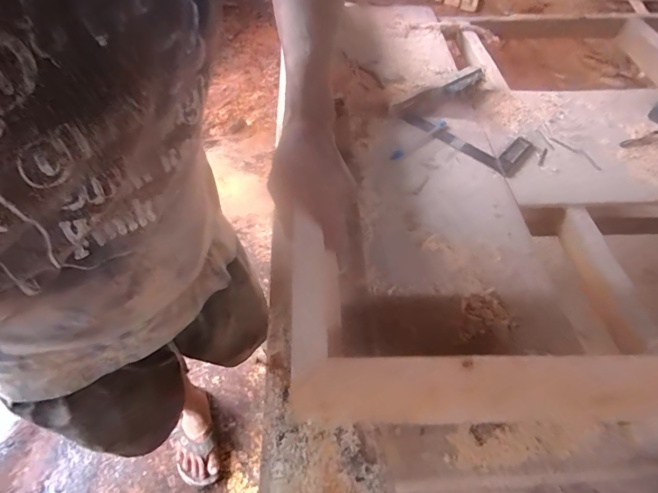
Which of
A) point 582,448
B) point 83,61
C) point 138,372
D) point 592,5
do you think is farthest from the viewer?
point 592,5

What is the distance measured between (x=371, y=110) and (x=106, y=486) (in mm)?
1134

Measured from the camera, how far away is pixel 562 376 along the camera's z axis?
0.310 meters

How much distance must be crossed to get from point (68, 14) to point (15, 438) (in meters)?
1.364

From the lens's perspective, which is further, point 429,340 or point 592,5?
point 592,5

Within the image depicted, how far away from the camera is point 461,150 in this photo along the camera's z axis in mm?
668

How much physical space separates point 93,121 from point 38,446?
1.258 m

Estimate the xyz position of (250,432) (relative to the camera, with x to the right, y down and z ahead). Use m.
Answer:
(-0.222, 0.531, 1.117)

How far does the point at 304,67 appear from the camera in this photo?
389 mm

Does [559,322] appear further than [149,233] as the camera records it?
Yes

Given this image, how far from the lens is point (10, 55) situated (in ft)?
0.550

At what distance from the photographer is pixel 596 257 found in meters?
0.564

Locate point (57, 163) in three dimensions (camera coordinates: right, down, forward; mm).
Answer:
(-148, -45, 215)

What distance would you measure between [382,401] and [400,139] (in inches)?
17.54

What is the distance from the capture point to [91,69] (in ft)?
0.649

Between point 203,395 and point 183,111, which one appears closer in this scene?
point 183,111

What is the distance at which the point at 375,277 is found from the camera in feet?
1.657

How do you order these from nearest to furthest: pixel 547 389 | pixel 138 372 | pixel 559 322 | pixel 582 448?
pixel 547 389
pixel 582 448
pixel 559 322
pixel 138 372

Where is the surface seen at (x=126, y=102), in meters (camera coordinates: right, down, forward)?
(-0.114, -0.081, 0.221)

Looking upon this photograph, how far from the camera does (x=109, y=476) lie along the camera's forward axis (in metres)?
1.037

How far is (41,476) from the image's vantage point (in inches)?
40.96

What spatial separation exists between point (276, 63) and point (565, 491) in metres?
2.174

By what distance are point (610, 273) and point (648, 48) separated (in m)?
0.744
